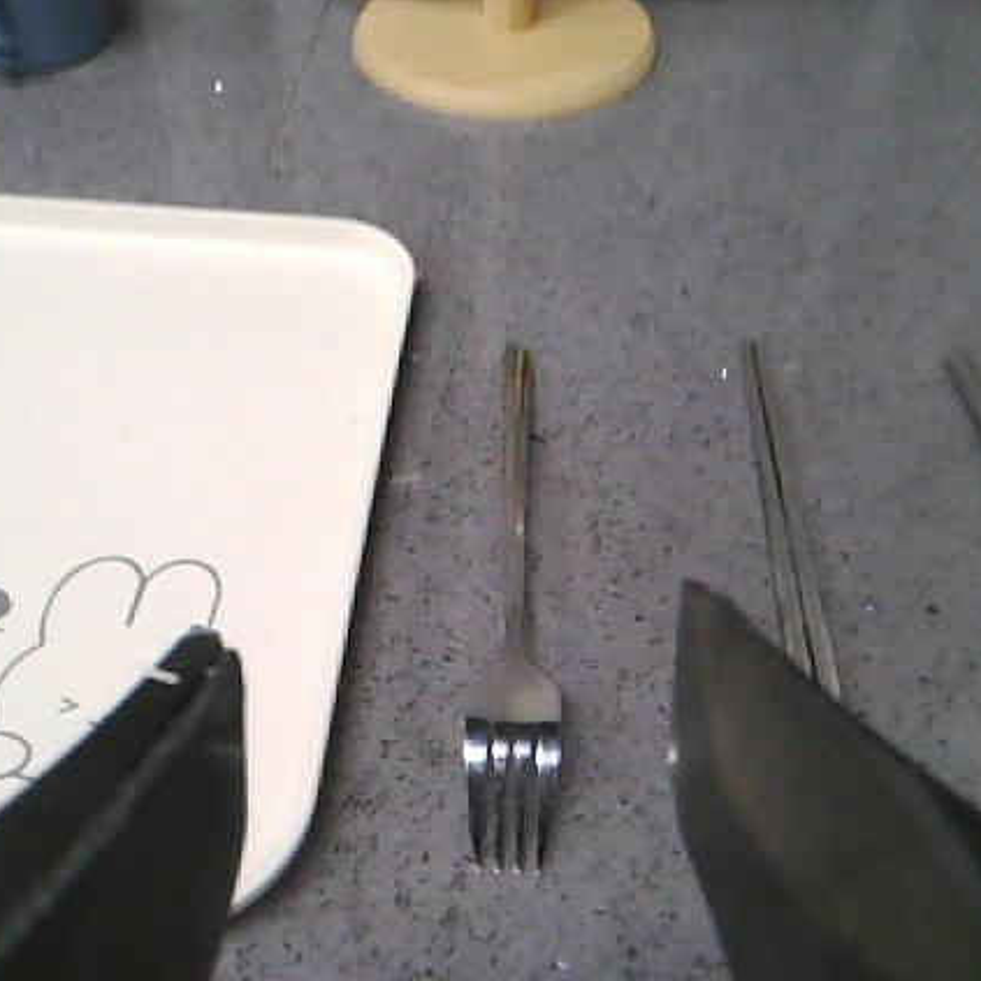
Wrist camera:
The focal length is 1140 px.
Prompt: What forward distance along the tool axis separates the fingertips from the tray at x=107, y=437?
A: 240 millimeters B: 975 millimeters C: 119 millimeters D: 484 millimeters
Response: A

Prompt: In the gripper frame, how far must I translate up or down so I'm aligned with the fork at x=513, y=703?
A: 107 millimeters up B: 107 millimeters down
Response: B

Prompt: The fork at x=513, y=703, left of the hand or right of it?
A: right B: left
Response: A

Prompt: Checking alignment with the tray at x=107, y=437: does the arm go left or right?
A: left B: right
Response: A

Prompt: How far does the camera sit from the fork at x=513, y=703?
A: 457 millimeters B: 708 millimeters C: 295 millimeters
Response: C

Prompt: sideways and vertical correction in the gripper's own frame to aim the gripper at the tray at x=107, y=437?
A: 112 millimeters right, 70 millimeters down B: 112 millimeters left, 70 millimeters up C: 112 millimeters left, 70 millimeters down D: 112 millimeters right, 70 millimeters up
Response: C

